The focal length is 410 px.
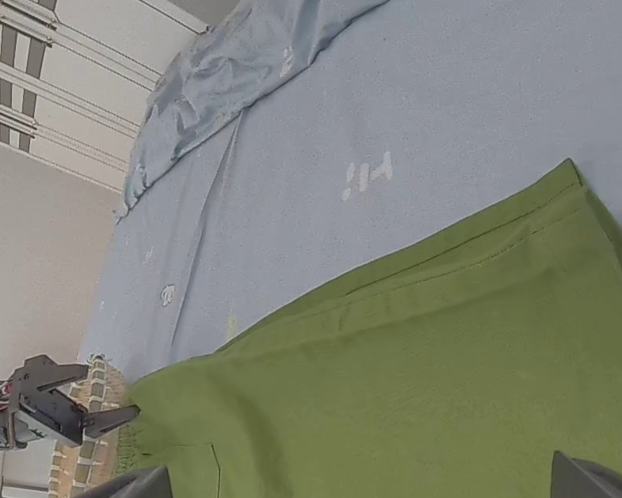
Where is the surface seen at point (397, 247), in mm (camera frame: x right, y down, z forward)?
(54, -1, 256)

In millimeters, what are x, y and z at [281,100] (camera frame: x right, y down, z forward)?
(-39, -188, 510)

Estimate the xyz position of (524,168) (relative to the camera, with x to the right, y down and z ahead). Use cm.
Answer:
(11.3, -4.4, 19.9)

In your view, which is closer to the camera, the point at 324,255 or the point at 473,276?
the point at 473,276

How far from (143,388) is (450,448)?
30.4cm

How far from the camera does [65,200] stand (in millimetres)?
2443

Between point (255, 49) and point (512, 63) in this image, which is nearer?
point (512, 63)

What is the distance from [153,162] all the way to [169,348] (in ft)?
1.815

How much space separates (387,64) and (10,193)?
2.762 metres

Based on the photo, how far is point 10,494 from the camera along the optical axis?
251.1cm

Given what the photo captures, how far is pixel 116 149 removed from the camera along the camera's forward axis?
195.6 cm

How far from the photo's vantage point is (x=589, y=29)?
0.621 feet

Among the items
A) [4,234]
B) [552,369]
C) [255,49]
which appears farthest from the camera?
[4,234]

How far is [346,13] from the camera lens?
16.46 inches

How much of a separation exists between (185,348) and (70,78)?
149.8 centimetres

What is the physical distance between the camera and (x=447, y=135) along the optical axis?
25.4cm

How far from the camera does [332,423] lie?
224mm

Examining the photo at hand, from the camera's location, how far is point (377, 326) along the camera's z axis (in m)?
0.199

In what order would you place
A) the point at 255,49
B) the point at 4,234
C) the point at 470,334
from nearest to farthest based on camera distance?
the point at 470,334 → the point at 255,49 → the point at 4,234

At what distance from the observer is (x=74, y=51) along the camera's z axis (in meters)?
1.313

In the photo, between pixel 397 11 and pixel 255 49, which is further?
pixel 255 49

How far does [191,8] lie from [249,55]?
76.2cm

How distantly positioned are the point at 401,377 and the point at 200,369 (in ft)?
0.525
